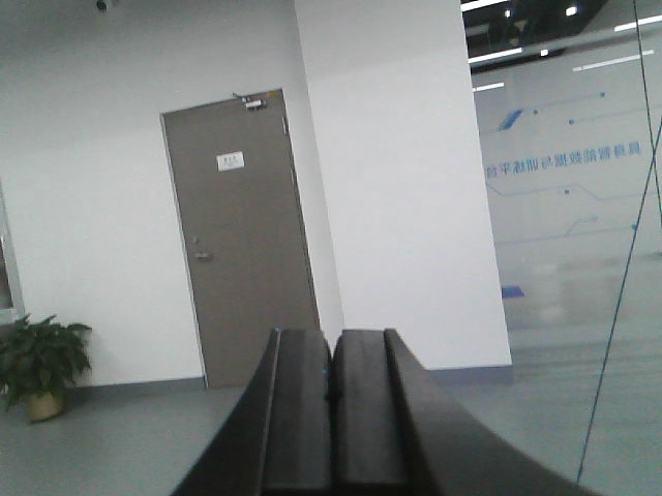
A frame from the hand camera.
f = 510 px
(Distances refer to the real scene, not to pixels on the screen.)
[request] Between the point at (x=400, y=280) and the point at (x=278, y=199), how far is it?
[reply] 1.06 meters
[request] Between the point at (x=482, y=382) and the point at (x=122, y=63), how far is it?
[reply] 3.35 meters
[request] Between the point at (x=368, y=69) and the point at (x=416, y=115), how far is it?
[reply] 0.41 meters
